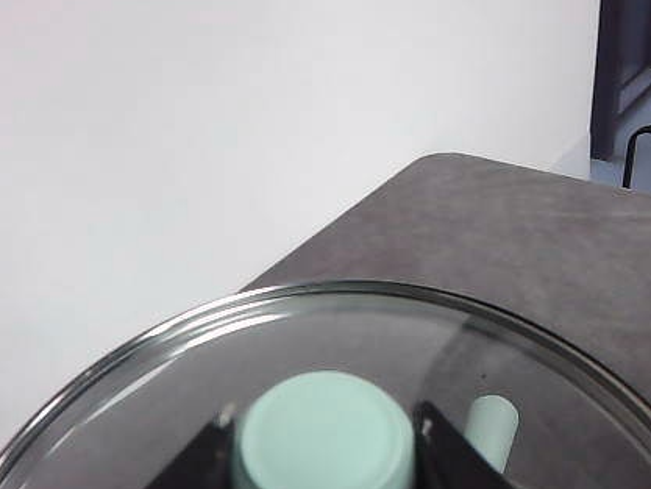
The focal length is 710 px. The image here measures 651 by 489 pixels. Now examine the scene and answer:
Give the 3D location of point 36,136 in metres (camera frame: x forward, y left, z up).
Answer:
(0.560, 0.226, 0.084)

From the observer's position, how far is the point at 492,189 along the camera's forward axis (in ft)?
3.030

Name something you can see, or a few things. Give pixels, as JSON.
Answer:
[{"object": "glass lid", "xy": [127, 403]}]

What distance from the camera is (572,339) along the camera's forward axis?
2.200 ft

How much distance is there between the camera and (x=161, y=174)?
665 millimetres

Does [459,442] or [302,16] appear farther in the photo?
[302,16]

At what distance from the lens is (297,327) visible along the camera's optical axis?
0.598ft

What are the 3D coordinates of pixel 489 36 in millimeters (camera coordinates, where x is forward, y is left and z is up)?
(1084, -248, 314)

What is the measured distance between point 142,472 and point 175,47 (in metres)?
0.541

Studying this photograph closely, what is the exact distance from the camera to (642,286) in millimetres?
727

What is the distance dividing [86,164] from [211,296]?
0.711ft

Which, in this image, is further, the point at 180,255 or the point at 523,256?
the point at 523,256

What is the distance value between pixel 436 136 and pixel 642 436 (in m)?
0.914

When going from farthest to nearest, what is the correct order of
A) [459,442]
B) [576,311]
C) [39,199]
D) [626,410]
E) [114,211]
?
[576,311], [114,211], [39,199], [626,410], [459,442]

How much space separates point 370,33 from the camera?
2.806ft

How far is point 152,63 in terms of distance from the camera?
0.625 metres

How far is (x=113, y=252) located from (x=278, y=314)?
0.495 meters

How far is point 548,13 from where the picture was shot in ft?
4.011
